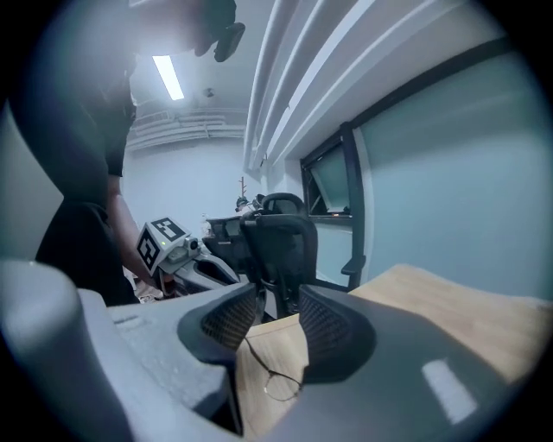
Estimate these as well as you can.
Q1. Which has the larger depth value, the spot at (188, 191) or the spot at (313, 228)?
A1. The spot at (188, 191).

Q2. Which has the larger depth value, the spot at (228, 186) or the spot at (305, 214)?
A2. The spot at (228, 186).

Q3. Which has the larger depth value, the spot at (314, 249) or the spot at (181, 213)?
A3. The spot at (181, 213).

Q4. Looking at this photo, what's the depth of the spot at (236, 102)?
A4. Approx. 1.91m.

